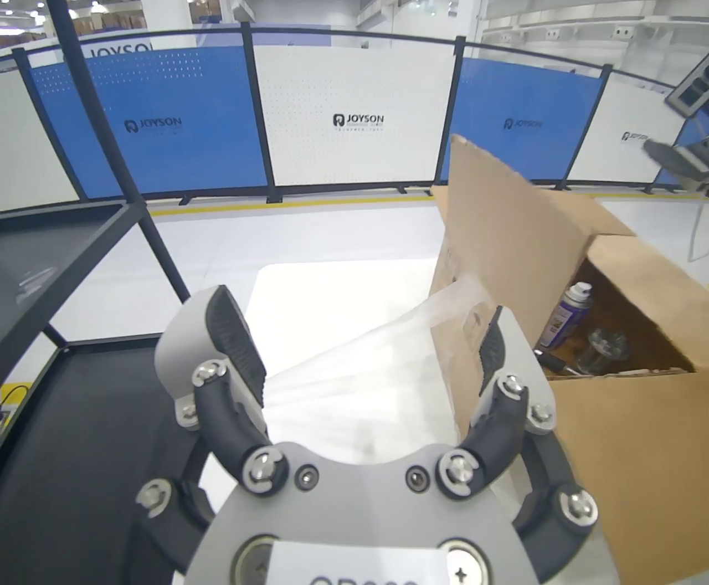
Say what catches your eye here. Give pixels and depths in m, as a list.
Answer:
- spray can (570, 312): 0.345 m

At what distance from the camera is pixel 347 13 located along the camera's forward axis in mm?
2170

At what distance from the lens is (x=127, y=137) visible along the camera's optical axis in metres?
1.689

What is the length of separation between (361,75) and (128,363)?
7.080 feet

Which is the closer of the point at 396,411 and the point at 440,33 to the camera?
the point at 396,411

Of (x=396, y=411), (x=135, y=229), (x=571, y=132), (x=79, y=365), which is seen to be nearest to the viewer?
(x=396, y=411)

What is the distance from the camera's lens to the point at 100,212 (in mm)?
422

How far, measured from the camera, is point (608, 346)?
332 millimetres

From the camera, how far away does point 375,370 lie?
0.376 metres

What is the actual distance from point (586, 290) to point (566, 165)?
9.699 ft

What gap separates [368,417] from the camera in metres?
0.327

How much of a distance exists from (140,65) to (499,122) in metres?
2.590

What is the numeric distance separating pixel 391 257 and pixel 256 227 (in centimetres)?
98.6

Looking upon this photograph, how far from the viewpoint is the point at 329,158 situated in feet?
6.950

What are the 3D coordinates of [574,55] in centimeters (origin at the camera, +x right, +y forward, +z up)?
(249.3, 276.5, 279.6)

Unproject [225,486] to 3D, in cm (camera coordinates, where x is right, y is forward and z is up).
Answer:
(-14.1, 26.2, -20.0)

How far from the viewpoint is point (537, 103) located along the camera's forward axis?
206.5 cm

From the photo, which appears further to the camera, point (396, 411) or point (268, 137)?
point (268, 137)
